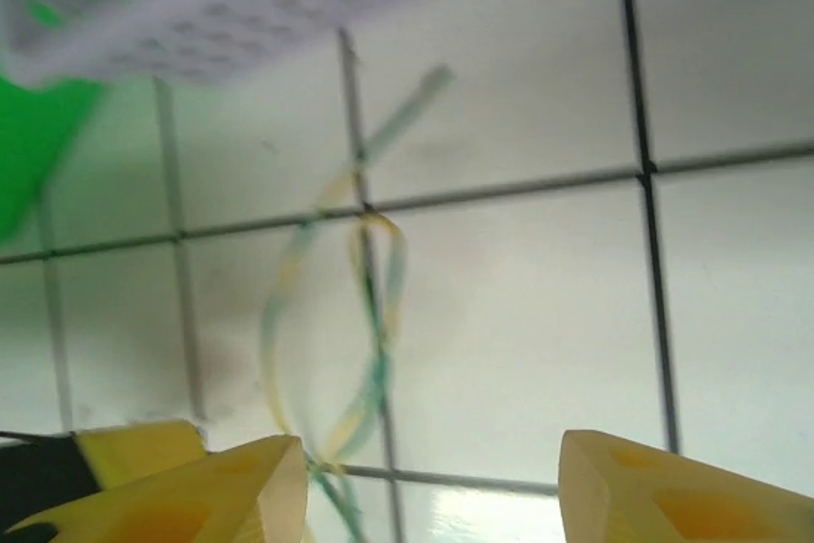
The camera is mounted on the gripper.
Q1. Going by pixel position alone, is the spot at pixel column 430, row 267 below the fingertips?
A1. no

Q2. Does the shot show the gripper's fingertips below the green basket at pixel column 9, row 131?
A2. yes

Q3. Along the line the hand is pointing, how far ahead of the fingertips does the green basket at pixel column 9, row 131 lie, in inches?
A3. 7.0 in

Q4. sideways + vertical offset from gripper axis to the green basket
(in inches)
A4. 7.1 in to the left, 0.3 in up

